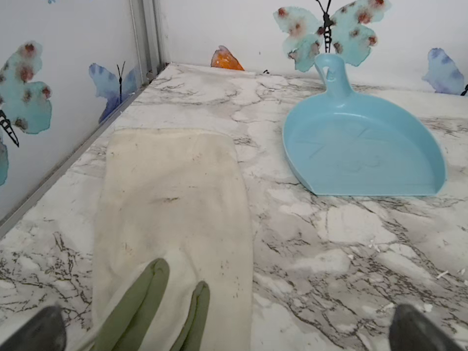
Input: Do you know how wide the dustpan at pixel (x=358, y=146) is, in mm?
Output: The estimated width of the dustpan at pixel (x=358, y=146) is 139 mm.
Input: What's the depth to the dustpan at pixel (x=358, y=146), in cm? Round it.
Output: The z-distance from the camera to the dustpan at pixel (x=358, y=146) is 34 cm.
